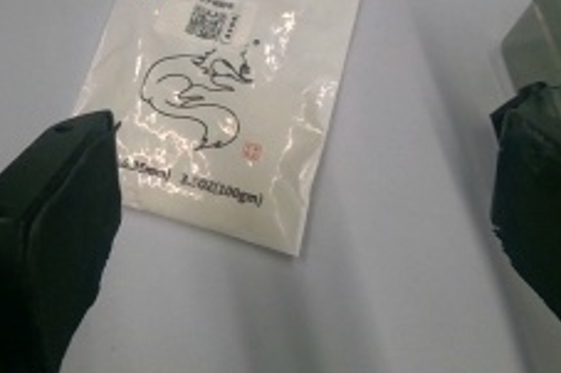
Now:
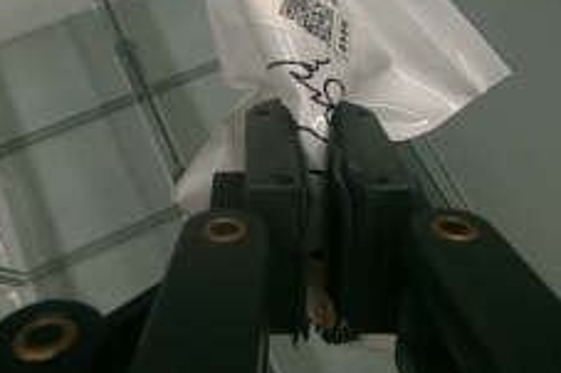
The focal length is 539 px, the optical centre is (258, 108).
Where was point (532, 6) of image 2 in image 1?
out of view
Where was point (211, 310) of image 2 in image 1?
on the gripper
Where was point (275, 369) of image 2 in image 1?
out of view
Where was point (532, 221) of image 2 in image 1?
out of view
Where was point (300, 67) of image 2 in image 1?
moved
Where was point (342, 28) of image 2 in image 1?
moved
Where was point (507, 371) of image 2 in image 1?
on the gripper
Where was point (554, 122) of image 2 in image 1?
out of view
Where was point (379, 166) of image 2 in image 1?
on the gripper
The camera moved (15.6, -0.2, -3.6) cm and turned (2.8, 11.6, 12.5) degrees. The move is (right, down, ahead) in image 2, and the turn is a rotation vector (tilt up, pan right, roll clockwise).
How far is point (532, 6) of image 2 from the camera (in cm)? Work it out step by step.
In image 1: out of view, so can't triangulate
Depth ≈ 23.9 cm
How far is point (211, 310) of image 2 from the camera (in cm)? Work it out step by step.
In image 1: it moves with the camera, so can't triangulate
Depth ≈ 5.4 cm
